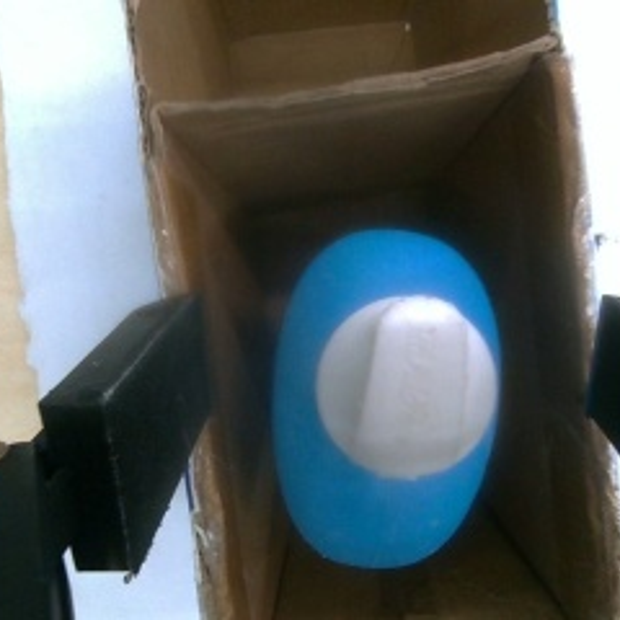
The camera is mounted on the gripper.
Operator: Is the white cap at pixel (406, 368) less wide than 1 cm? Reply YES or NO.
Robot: NO.
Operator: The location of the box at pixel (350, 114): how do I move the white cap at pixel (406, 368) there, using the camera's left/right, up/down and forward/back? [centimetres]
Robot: 0.9 cm to the left, 6.0 cm up, 5.0 cm forward.
